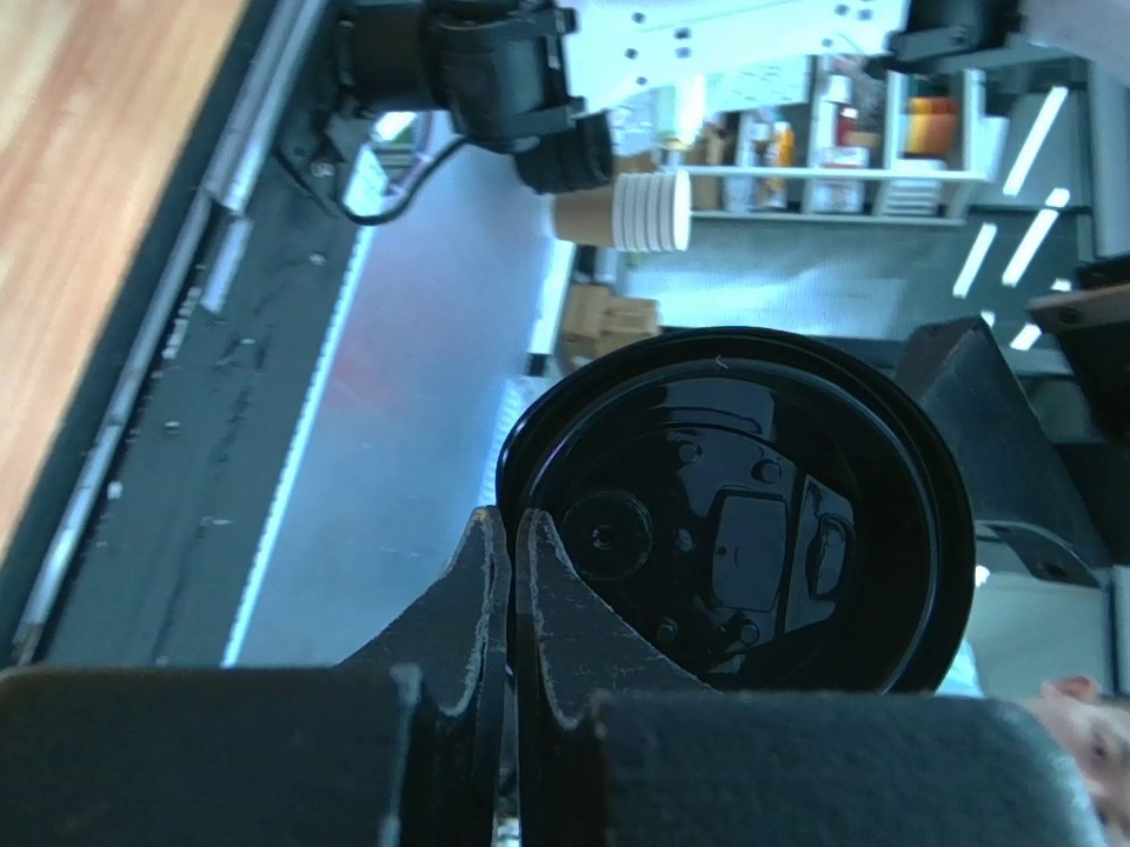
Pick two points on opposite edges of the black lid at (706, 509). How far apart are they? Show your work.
Physical span ≈ 9.0 cm
Edge pixels: (502, 509), (969, 509)
Span in pixels = 969 - 502 = 467 px
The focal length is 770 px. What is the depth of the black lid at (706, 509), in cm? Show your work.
Depth = focal length · physical span / span in pixels = 770 · 9.0 / 467 = 14.8 cm
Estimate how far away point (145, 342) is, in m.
0.367
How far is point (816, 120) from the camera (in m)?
4.085
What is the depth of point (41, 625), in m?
0.332
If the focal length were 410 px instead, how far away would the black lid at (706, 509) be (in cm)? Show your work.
Depth = focal length · physical span / span in pixels = 410 · 9.0 / 467 = 7.9 cm
